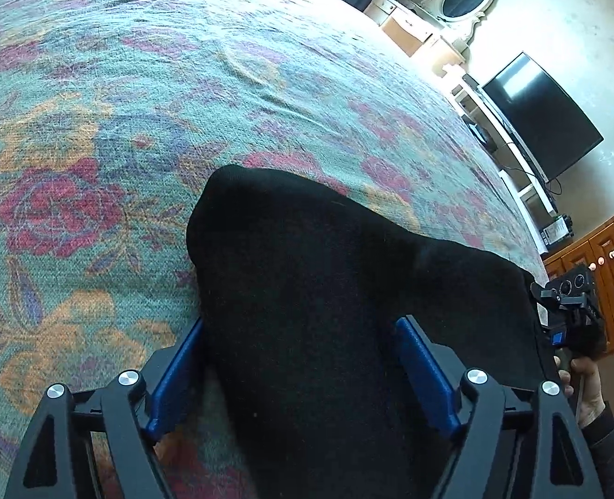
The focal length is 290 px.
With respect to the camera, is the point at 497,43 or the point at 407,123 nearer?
the point at 407,123

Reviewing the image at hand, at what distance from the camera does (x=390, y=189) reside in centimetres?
25.9

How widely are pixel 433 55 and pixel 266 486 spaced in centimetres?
246.7

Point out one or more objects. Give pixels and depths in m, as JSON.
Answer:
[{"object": "floral teal bedspread", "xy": [116, 120], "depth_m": 0.134}]

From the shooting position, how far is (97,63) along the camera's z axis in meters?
0.14

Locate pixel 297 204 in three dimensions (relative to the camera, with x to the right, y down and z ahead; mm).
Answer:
(-4, -21, 134)

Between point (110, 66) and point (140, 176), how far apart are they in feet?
0.41

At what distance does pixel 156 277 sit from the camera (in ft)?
0.38

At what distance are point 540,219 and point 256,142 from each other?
6.200 ft

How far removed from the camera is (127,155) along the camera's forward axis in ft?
0.42

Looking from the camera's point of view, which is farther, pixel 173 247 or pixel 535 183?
pixel 535 183

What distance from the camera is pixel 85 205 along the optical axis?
0.11 metres

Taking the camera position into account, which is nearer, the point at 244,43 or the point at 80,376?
the point at 80,376

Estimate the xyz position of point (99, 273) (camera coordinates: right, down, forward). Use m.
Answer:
(-0.089, 0.011, 0.099)

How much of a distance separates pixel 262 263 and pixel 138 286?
0.185 feet

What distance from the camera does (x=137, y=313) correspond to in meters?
0.10

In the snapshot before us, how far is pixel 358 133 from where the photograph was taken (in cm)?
28.2

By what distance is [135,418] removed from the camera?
0.174 feet
